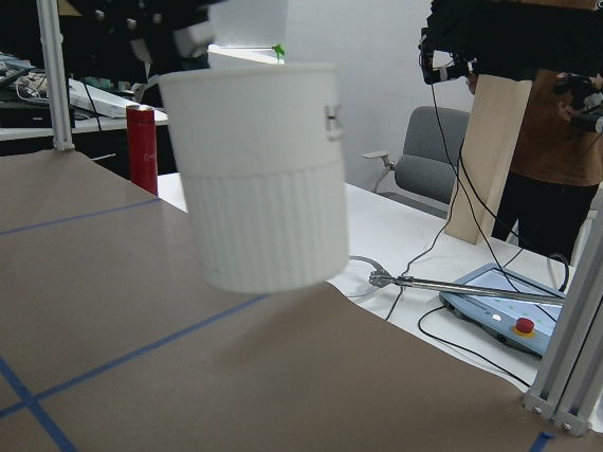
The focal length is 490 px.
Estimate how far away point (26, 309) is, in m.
0.617
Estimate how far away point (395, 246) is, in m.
1.169
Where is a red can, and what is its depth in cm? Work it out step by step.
Pixel: (142, 142)
Endpoints: (128, 151), (155, 149)
Apparent span = √((155 − 128)² + (151 − 149)²) = 27 px
Actual span ≈ 6.3 cm
Distance from the camera = focal length × actual span ÷ apparent span = 490 × 6.3 ÷ 27 = 114.3 cm
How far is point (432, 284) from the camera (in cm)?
94.5
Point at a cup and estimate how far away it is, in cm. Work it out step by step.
Pixel: (255, 131)
Endpoints: (246, 68), (273, 291)
Apparent span = √((273 − 246)² + (291 − 68)²) = 225 px
Actual span ≈ 10.2 cm
Distance from the camera = focal length × actual span ÷ apparent span = 490 × 10.2 ÷ 225 = 22.2 cm
